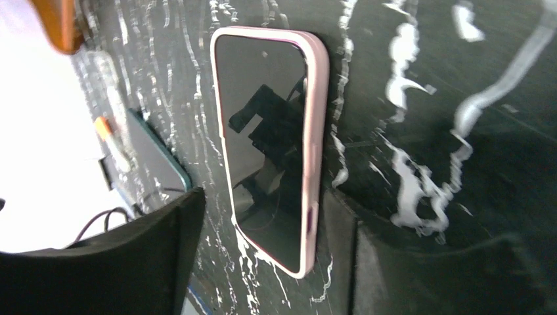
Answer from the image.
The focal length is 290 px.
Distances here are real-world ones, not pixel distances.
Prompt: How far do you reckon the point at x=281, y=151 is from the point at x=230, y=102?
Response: I'd say 46 mm.

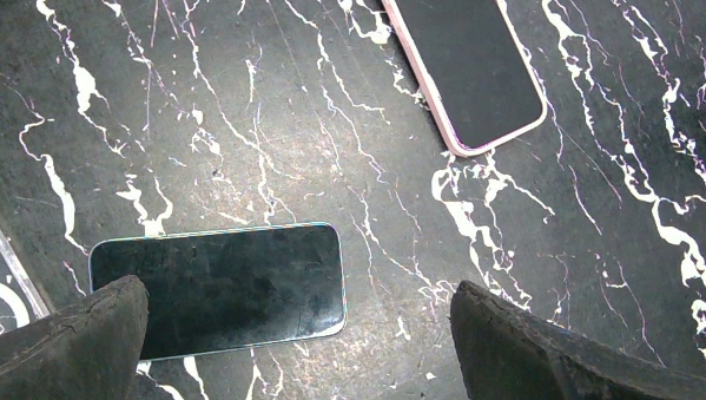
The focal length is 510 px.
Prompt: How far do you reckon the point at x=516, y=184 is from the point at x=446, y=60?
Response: I'd say 96 mm.

